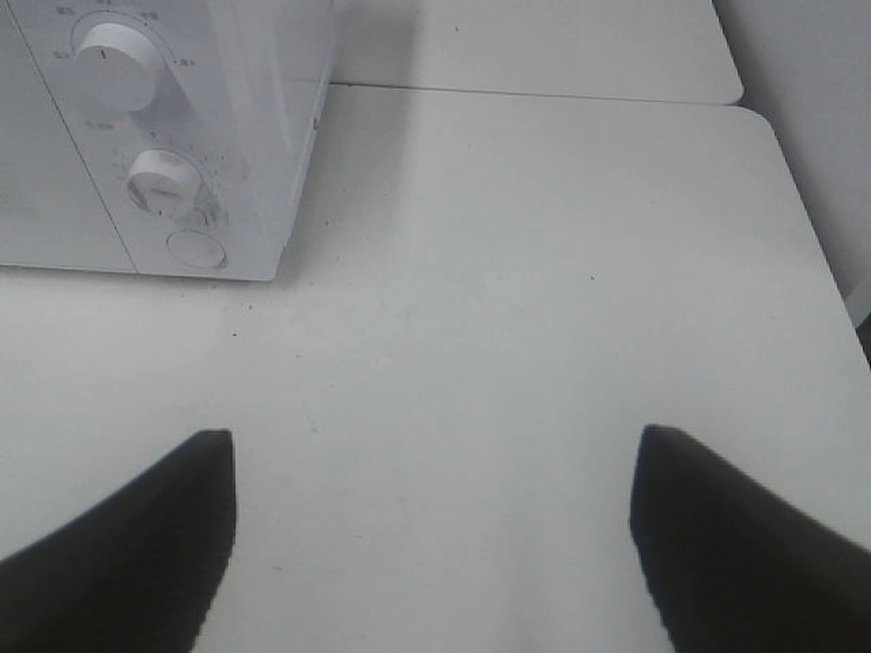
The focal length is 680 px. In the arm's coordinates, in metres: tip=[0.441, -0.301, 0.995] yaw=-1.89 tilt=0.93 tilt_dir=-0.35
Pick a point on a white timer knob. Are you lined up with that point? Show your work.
White timer knob: at (165, 182)
Going straight down, the gripper lands at: (403, 646)
Offset right in the picture ≈ -0.133 m
Offset up in the picture ≈ 0.215 m
Picture right, in the arm's axes = (cos(yaw), sin(yaw)) = (cos(-1.89), sin(-1.89)) = (-0.314, -0.949)
Picture up, in the arm's axes = (-sin(yaw), cos(yaw)) = (0.949, -0.314)
Move = offset right × picture right + offset up × picture up = -0.133 × (-0.314, -0.949) + 0.215 × (0.949, -0.314) = (0.246, 0.059) m
Goal = tip + move = (0.441, -0.301) + (0.246, 0.059) = (0.687, -0.242) m
Length of the move = √(0.246² + 0.059²) = 0.253 m
Lined up (within 0.02 m)? 0.253 ≥ 0.02, so no
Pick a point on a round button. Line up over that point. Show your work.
Round button: at (119, 67)
Going straight down, the gripper lands at: (403, 646)
Offset right in the picture ≈ -0.136 m
Offset up in the picture ≈ 0.221 m
Picture right, in the arm's axes = (cos(yaw), sin(yaw)) = (cos(-1.89), sin(-1.89)) = (-0.314, -0.949)
Picture up, in the arm's axes = (-sin(yaw), cos(yaw)) = (0.949, -0.314)
Move = offset right × picture right + offset up × picture up = -0.136 × (-0.314, -0.949) + 0.221 × (0.949, -0.314) = (0.252, 0.060) m
Goal = tip + move = (0.441, -0.301) + (0.252, 0.060) = (0.693, -0.241) m
Length of the move = √(0.252² + 0.060²) = 0.259 m
Lined up to begin with (within 0.02 m)? 0.259 ≥ 0.02, so no
